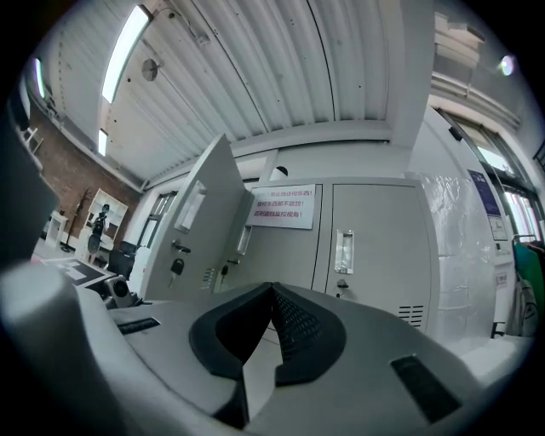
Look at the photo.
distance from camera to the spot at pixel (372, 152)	0.847 metres
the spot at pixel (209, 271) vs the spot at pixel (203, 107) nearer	The spot at pixel (209, 271)
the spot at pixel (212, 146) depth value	0.256 metres
